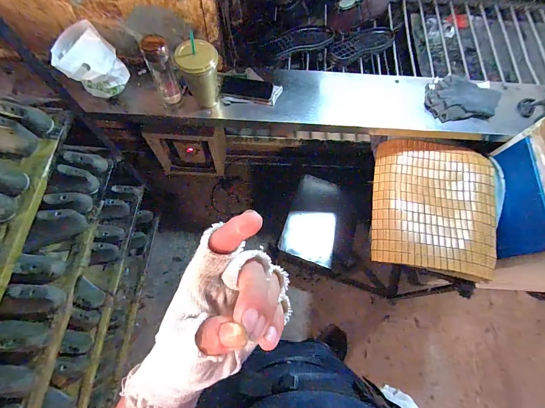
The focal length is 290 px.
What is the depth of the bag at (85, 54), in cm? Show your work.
Edge pixels: (61, 33), (120, 92)
True size ≈ 24.1 cm
Size in pixels = √((120 - 61)² + (92 - 33)²) = 83 px
Depth = focal length × true size / size in pixels = 290 × 24.1 / 83 = 84.2 cm
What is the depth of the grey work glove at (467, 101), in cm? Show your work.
Edge pixels: (424, 100), (501, 94)
True size ≈ 25.0 cm
Size in pixels = √((501 - 424)² + (100 - 94)²) = 77 px
Depth = focal length × true size / size in pixels = 290 × 25.0 / 77 = 94.2 cm
